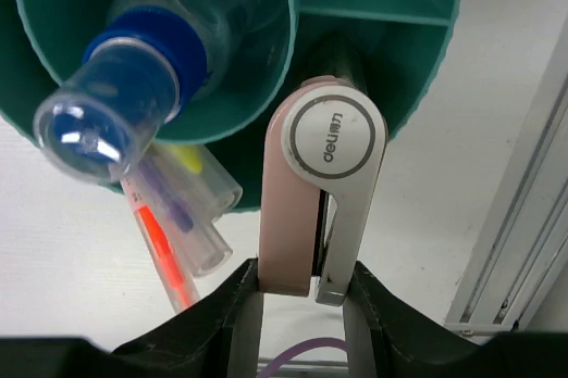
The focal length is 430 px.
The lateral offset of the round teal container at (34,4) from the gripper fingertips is 2.4 inches left.
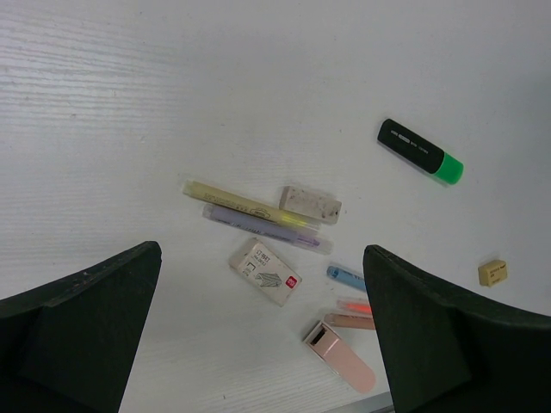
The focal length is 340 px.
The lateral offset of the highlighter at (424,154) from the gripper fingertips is 6.0 inches right.
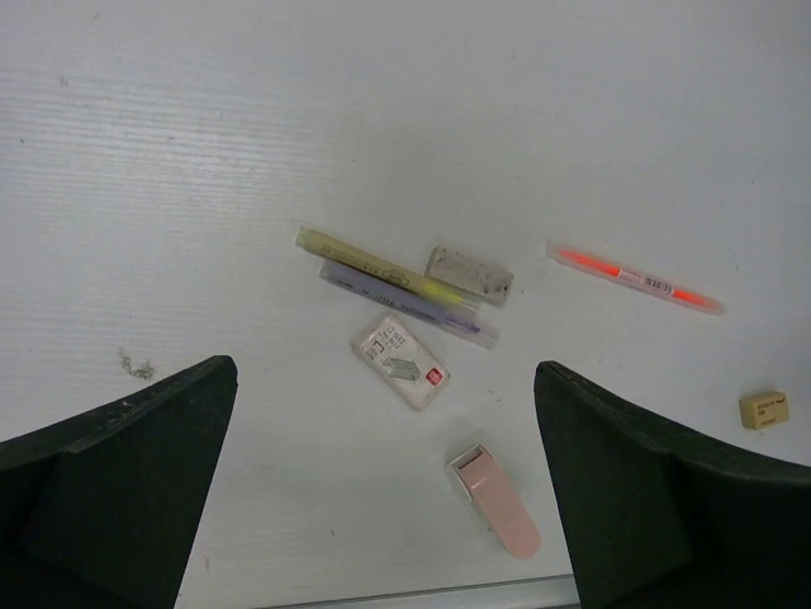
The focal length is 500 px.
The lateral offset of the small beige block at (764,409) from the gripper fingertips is 10.9 inches right.
